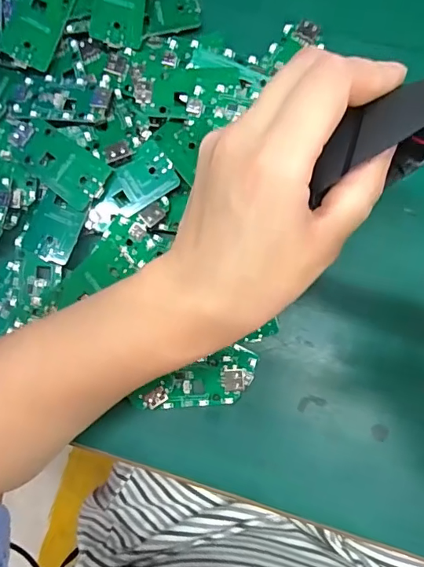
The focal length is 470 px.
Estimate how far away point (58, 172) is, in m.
0.281
